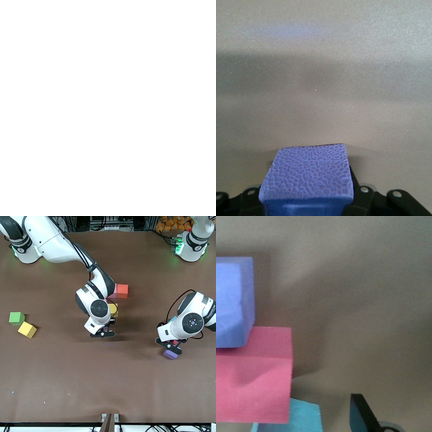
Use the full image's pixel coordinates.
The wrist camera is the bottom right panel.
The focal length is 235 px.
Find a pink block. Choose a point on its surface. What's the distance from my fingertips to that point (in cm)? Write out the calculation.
Where the fingertips would meet: at (281, 405), depth ≈ 16.4 cm
Pink block: at (252, 374), depth ≈ 17.0 cm
Ahead = object depth - fingertip depth = 17.0 - 16.4 = 0.6 cm
Right of the fingertips ≈ -2.2 cm
Down from the fingertips ≈ -2.1 cm
Distance = √(ahead² + right² + down²) = √(0.6² + (-2.2)² + (-2.1)²) = 3.1 cm
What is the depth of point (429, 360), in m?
0.24
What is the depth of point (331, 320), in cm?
22.1
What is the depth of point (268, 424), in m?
0.20
